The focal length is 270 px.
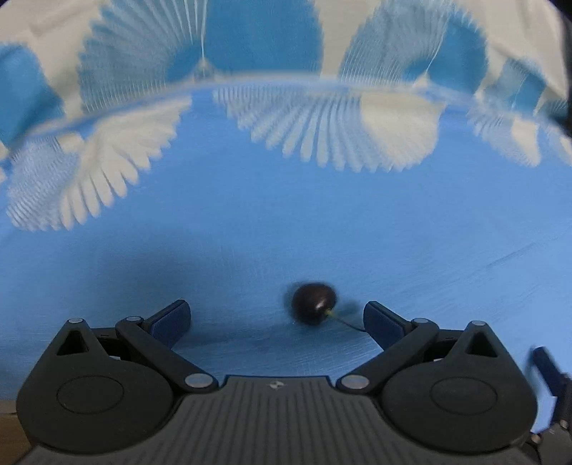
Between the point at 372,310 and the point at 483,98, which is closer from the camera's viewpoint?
the point at 372,310

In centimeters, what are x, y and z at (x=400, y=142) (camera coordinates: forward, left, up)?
(23.1, -12.1, 9.5)

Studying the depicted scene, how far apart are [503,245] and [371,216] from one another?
148 mm

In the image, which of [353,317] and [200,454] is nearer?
[200,454]

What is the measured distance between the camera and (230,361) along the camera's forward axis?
0.465 feet

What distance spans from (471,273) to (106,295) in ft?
0.906

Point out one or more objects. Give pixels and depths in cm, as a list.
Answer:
- blue cloth (286,214): 18.8 cm
- dark cherry (315,303): 14.2 cm

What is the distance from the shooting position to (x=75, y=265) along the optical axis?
0.161 m

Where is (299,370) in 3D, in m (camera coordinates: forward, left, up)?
(0.141, -0.012, -0.077)

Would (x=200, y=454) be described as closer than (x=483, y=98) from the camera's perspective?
Yes

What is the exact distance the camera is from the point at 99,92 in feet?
0.664

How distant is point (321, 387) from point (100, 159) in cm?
25.3

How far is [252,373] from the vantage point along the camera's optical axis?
13.9 cm

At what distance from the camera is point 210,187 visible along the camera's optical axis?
0.636 feet

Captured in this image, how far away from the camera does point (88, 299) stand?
0.151 m

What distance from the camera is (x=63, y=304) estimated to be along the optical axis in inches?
5.80

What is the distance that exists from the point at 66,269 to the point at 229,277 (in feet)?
0.447

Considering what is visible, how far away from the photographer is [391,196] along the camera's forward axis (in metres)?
0.201
